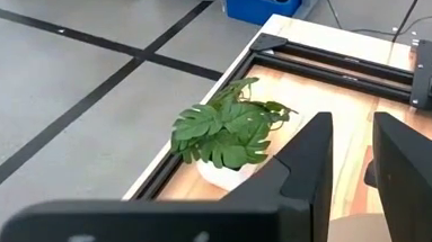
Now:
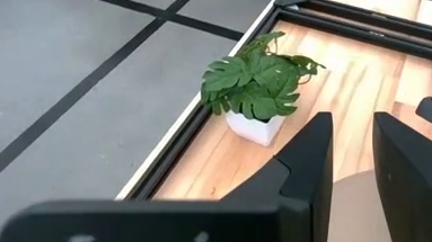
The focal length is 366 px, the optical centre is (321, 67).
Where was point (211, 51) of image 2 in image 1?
[189, 91]
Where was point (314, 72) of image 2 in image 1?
[286, 118]
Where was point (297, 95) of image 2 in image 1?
[268, 142]
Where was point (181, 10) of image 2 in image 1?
[159, 50]
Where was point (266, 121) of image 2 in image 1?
[237, 169]
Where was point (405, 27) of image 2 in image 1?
[377, 71]
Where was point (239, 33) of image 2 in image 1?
[218, 73]
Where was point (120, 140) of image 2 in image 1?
[89, 185]
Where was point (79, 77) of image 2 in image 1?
[50, 119]
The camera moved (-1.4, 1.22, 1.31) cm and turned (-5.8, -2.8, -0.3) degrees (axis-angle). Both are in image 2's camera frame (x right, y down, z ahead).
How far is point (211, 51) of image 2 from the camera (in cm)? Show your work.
In image 1: (189, 91)
Lens distortion: small
Corrected for the turn = (189, 91) rotated by (5.8, 2.8, 0.3) degrees = (209, 53)
Disparity in x = 209 - 211 = -2 px, too small to triangulate
Depth by eye ≈ 185.0 cm
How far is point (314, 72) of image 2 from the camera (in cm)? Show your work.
In image 1: (286, 118)
Lens distortion: small
Corrected for the turn = (286, 118) rotated by (5.8, 2.8, 0.3) degrees = (304, 80)
Disparity in x = 304 - 314 = -10 px
Pixels from centre = 304 - 321 = -17 px
Depth = (focal length · move right - pixels from centre · move ahead) / disparity = (366 · (-1.4) - (-17) · 1.31) / (-10) = (-512.4 - (-22.27)) / (-10) = -490.13 / (-10) = 49.0 cm
